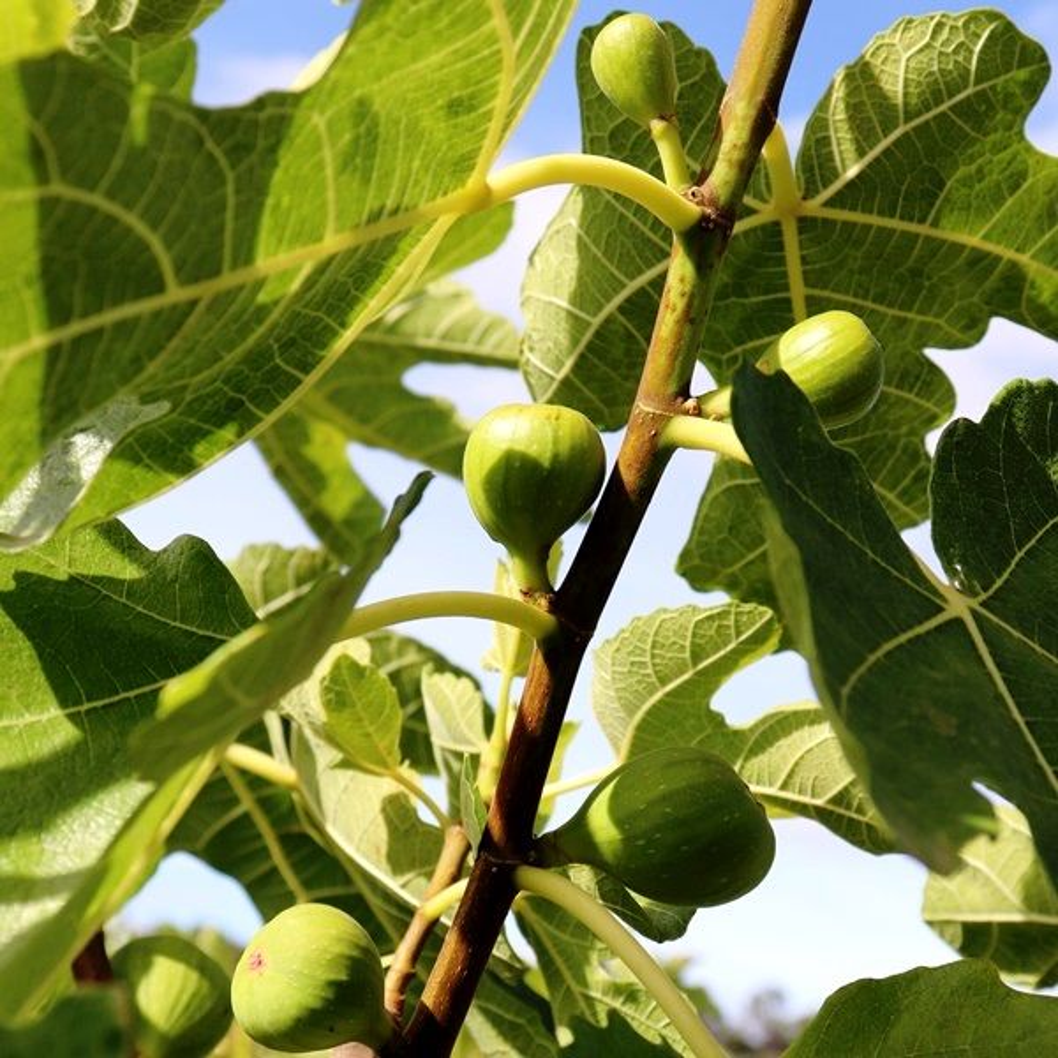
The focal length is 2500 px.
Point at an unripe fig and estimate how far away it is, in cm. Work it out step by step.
Location: (670, 829)
Edges: (540, 838), (773, 834)
Apparent size = √((773 - 540)² + (838 - 834)²) = 233 px
Physical size ≈ 5.1 cm
Depth = focal length · physical size / apparent size = 2500 · 5.1 / 233 = 54.7 cm
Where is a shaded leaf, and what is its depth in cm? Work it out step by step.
Location: (681, 713)
Edges: (618, 635), (889, 840)
Apparent size = √((889 - 618)² + (840 - 635)²) = 340 px
Physical size ≈ 9.4 cm
Depth = focal length · physical size / apparent size = 2500 · 9.4 / 340 = 69.1 cm
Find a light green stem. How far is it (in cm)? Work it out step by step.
Location: (450, 609)
Edges: (350, 614), (549, 614)
Apparent size = 549 - 350 = 199 px
Physical size ≈ 4.2 cm
Depth = focal length · physical size / apparent size = 2500 · 4.2 / 199 = 52.8 cm
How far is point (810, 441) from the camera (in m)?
0.499
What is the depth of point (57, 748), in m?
0.550
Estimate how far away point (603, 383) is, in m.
0.718
